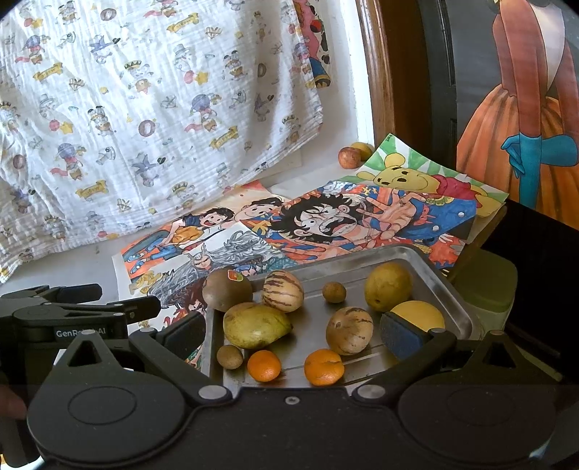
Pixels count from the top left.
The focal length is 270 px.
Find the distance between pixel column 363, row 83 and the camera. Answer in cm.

66.5 centimeters.

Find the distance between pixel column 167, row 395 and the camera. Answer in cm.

5.0 centimeters.

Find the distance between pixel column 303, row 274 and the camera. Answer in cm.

37.8 centimeters.

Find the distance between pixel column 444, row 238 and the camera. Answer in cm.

37.8 centimeters.

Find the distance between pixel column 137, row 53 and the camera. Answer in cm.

36.6 centimeters.

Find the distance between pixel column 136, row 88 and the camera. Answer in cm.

39.9 centimeters.

